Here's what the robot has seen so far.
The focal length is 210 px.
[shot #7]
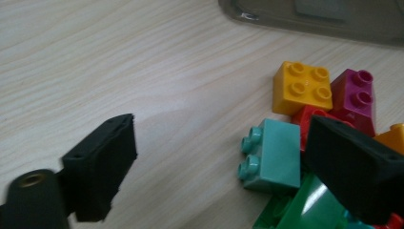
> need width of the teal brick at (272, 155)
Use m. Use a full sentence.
The teal brick at (272, 155) measures 0.026 m across.
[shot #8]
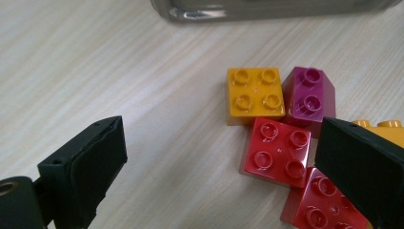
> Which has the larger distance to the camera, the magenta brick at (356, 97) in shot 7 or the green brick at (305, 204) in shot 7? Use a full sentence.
Between the magenta brick at (356, 97) in shot 7 and the green brick at (305, 204) in shot 7, the greater distance from the camera belongs to the magenta brick.
